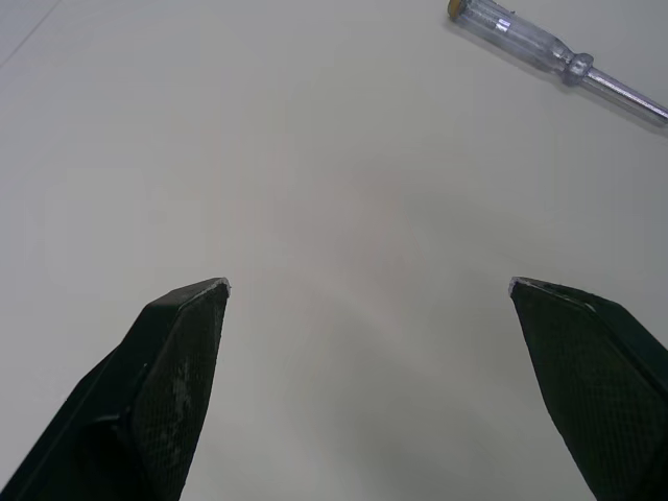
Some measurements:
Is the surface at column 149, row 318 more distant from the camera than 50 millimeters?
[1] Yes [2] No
1
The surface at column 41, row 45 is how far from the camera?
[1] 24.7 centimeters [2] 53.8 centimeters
1
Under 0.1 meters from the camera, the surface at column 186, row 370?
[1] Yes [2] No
1
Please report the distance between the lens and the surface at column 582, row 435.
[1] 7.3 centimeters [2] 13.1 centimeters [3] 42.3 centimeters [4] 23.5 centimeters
1
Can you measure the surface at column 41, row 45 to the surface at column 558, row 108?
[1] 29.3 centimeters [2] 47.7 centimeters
1
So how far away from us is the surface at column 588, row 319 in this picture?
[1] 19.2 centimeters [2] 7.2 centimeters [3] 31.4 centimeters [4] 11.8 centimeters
2
